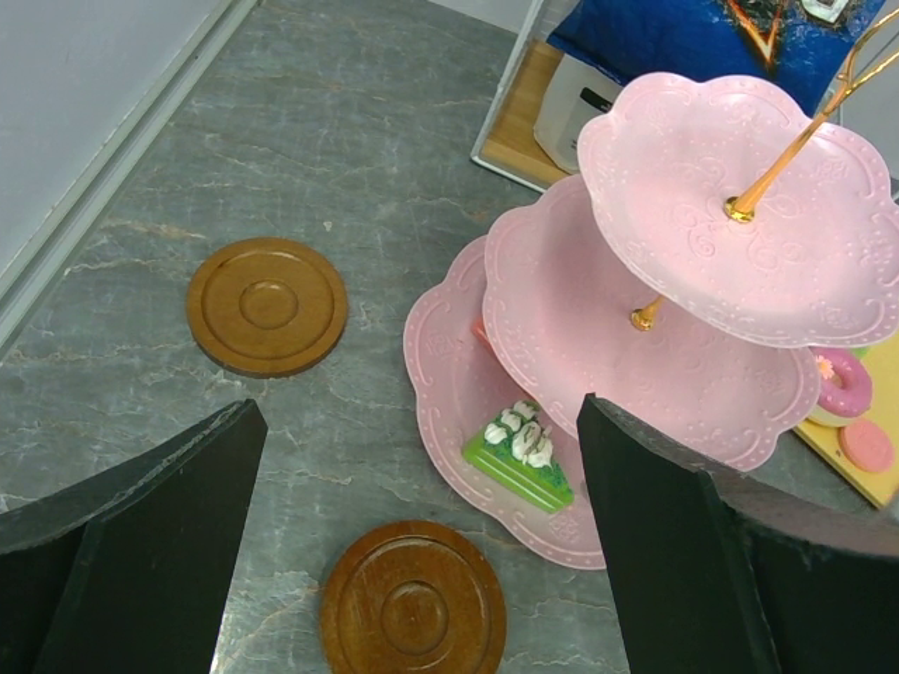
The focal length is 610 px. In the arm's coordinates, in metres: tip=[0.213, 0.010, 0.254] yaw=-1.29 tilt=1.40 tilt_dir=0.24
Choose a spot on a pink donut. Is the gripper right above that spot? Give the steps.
Pink donut: pixel (844, 399)
Spot straight below the gripper: (338, 568)
Offset right in the picture ~ 0.373 m
Offset up in the picture ~ 0.127 m
Picture right, in the arm's axes = (cos(yaw), sin(yaw)) = (cos(-1.29), sin(-1.29)) = (0.277, -0.961)
Picture up, in the arm's axes = (-sin(yaw), cos(yaw)) = (0.961, 0.277)
Move = offset right * picture right + offset up * picture up = 0.373 * (0.277, -0.961) + 0.127 * (0.961, 0.277) = (0.225, -0.323) m
New position = tip + move = (0.213, 0.010) + (0.225, -0.323) = (0.438, -0.313) m
Length of the move = sqrt(0.225**2 + (-0.323)**2) = 0.394 m
Lined up (within 0.02 m)? 0.394 >= 0.02, so no
